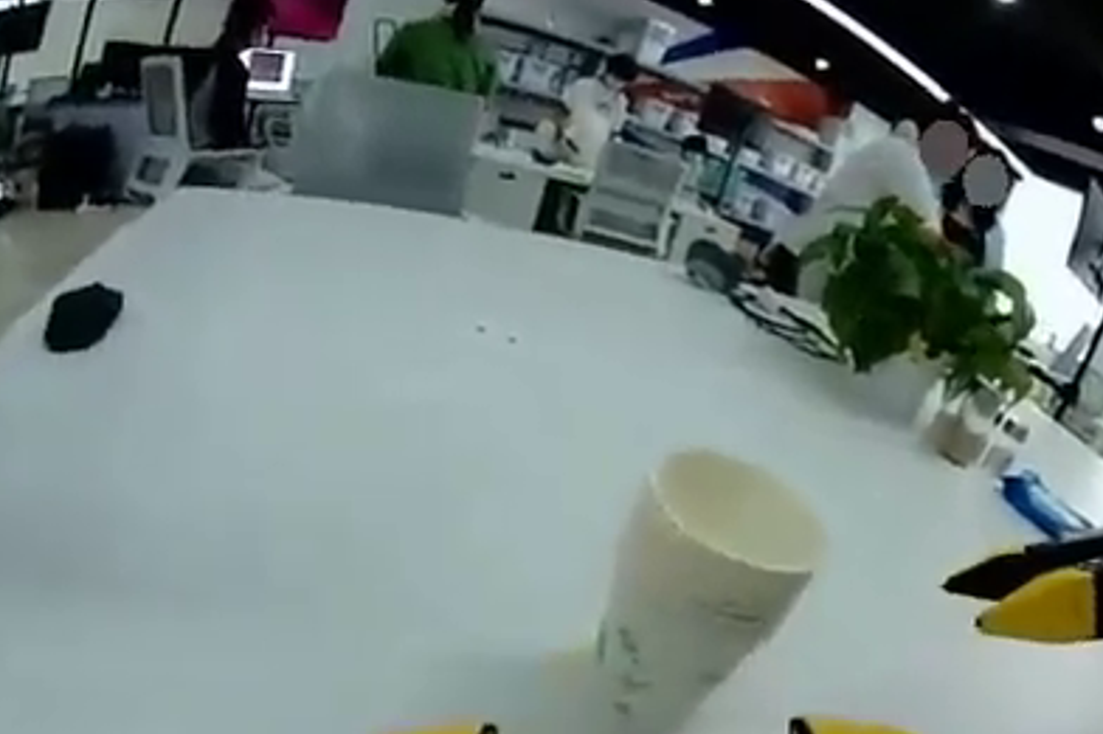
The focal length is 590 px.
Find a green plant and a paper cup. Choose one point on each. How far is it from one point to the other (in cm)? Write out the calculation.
Green plant: pixel (901, 293), depth ≈ 71.9 cm
Paper cup: pixel (671, 606), depth ≈ 20.2 cm
Gap across the image ≈ 42.5 cm
Depth gap = 71.9 − 20.2 = 51.7 cm
Distance = √(gap across the image² + depth gap²) = √(42.5² + 51.7²) = 66.9 cm
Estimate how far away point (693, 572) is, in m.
0.19
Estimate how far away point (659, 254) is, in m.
3.10
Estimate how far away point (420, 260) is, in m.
0.76
